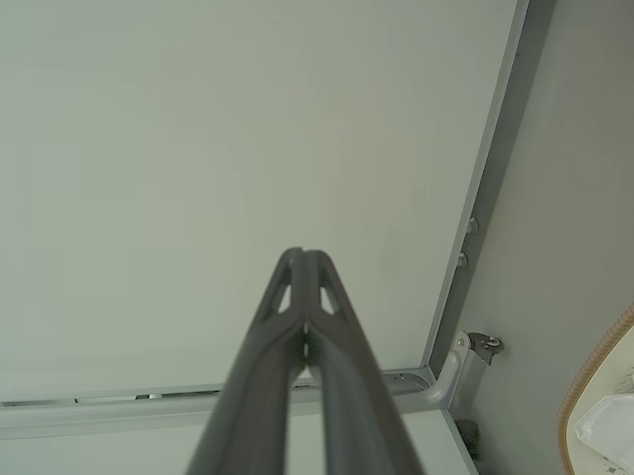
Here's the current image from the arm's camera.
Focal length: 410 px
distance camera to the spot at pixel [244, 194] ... 72.1 centimeters
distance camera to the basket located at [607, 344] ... 41.6 centimeters
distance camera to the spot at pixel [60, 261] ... 72.6 centimeters
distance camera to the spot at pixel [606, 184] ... 57.8 centimeters
